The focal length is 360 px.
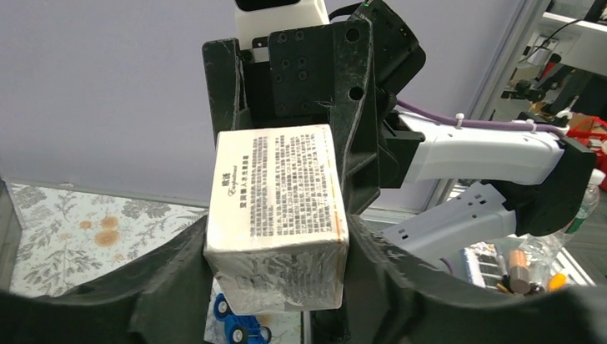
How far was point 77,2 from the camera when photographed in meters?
0.572

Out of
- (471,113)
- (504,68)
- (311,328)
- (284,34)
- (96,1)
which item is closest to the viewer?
(284,34)

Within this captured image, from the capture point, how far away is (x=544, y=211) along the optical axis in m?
0.416

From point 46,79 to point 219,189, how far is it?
696 millimetres

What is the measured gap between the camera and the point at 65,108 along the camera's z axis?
2.196 feet

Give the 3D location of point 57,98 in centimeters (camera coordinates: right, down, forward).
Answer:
(-46.9, -14.0, 65.7)

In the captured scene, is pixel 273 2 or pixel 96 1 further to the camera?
pixel 96 1

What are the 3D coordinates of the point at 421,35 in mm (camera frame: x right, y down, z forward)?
(199, -231, 618)

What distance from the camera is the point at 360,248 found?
0.105 meters

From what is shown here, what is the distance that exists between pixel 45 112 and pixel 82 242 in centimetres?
27.9

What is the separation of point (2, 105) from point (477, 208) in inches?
33.05

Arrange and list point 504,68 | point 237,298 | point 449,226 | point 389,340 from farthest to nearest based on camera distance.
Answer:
point 504,68 → point 449,226 → point 237,298 → point 389,340

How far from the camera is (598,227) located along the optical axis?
2.401 metres

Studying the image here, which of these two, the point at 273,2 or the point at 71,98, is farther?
the point at 71,98

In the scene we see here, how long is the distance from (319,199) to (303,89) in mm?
110

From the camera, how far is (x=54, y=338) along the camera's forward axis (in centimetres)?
3.8

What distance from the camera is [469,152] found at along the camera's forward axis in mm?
366

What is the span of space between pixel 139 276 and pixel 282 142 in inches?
3.15

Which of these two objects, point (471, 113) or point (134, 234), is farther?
point (471, 113)

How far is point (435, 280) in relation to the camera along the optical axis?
0.078m

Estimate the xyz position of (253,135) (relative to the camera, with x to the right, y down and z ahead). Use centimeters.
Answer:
(-2.1, -1.5, 14.9)

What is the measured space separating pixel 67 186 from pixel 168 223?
244mm

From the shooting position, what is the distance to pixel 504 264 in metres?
0.712
